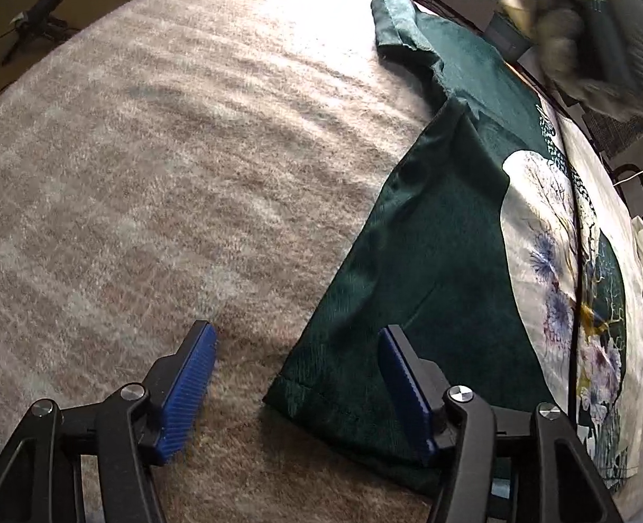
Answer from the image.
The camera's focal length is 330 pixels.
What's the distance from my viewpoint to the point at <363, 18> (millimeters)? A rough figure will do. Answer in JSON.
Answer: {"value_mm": 274}
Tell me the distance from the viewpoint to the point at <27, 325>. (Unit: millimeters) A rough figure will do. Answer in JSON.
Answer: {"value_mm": 90}
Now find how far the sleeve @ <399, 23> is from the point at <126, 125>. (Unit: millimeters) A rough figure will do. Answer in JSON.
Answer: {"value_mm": 268}
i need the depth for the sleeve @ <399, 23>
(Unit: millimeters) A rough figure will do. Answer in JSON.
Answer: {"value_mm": 251}
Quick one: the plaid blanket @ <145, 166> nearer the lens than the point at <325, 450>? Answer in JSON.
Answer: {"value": false}
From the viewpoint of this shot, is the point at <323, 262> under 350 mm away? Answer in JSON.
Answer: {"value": true}
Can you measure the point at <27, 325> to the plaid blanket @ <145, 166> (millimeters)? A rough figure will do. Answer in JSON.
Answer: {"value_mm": 92}
